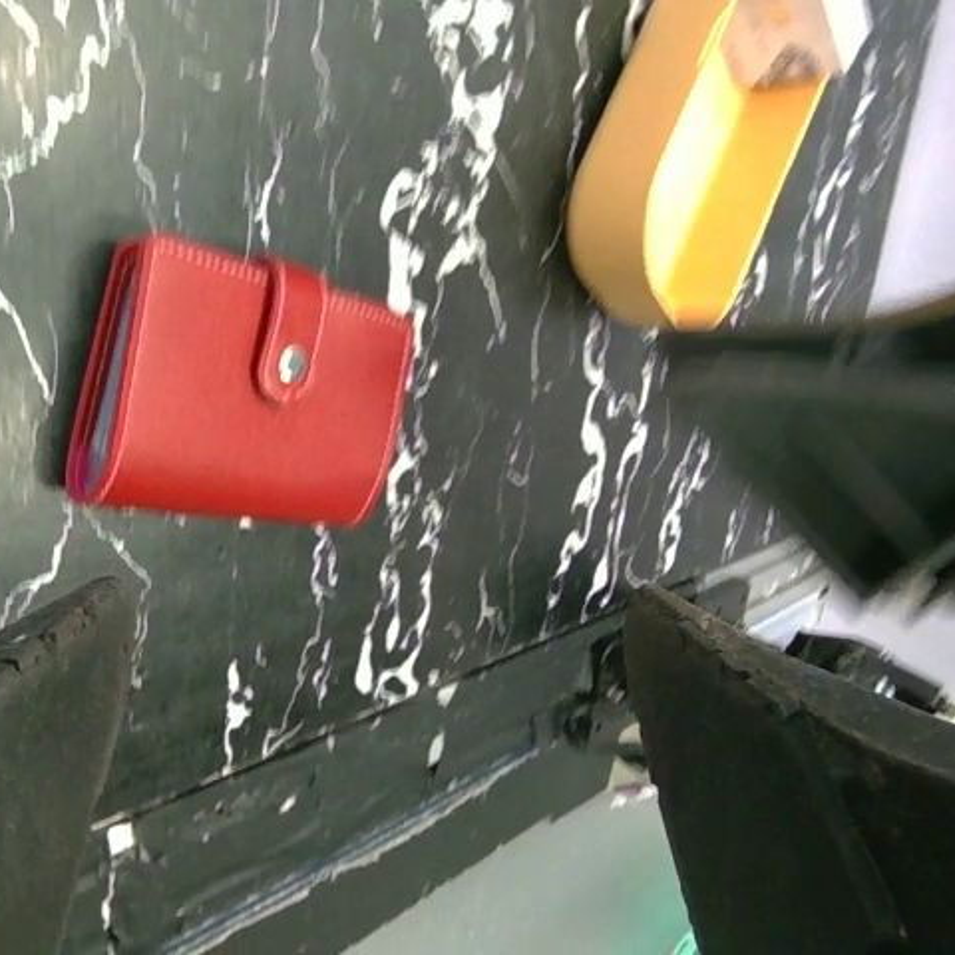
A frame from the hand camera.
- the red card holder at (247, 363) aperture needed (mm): 76
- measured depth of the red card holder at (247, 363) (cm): 24.8
